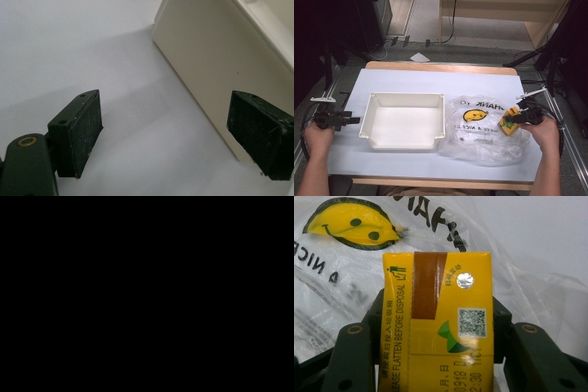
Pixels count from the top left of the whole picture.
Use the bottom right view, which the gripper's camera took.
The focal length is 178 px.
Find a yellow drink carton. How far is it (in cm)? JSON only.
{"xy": [437, 322], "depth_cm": 7.0}
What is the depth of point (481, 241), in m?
0.16
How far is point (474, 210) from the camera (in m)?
0.16
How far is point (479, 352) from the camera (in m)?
0.07
